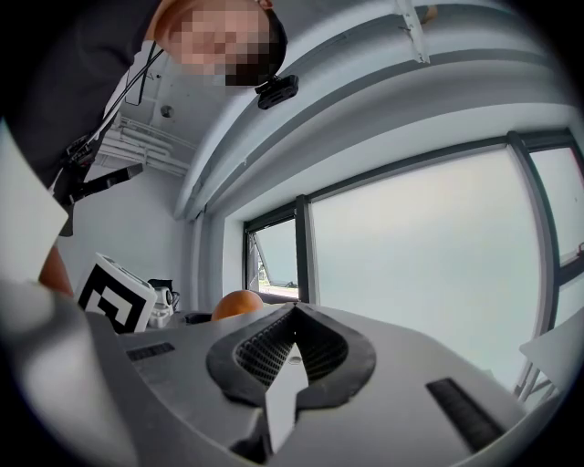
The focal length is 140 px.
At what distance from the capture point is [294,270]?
1406mm

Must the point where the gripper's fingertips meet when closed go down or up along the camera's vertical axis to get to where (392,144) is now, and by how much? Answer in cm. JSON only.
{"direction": "up", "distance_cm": 51.5}

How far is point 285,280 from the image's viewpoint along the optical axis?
1524mm

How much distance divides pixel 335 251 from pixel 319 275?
0.23m

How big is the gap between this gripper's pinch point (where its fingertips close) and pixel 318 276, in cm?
96.4

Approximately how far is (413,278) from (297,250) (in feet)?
2.62

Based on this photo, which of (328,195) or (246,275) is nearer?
(328,195)

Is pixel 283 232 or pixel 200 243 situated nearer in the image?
pixel 283 232

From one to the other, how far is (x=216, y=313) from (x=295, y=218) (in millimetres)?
1074

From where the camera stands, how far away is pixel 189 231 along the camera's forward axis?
1.97 meters

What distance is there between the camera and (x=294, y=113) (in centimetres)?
59.6

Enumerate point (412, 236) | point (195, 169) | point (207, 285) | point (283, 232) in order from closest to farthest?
point (412, 236), point (195, 169), point (283, 232), point (207, 285)

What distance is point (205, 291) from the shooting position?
1.77m

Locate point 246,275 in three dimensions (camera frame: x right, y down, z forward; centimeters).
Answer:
(-55.5, 49.6, 153.5)

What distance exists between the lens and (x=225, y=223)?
4.923ft

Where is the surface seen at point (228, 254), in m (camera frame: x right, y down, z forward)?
(-0.739, 0.239, 1.461)

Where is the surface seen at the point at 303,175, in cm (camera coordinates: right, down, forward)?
(6.0, -37.0, 84.8)

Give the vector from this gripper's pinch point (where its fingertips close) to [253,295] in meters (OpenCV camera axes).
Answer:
(-0.043, 0.024, 0.051)

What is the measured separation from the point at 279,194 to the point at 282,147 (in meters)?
0.36

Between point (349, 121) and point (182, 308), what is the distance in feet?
9.61

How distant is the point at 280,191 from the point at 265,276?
113.4 cm

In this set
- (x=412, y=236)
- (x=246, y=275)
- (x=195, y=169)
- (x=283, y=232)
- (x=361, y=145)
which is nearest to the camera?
(x=361, y=145)

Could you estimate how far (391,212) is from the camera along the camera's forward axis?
0.75 metres

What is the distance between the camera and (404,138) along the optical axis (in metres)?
0.50

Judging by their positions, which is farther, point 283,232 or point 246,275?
point 246,275

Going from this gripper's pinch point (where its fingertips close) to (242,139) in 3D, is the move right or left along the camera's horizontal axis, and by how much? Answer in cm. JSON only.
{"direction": "left", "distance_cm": 32.0}

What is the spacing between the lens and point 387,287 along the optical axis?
0.71 metres
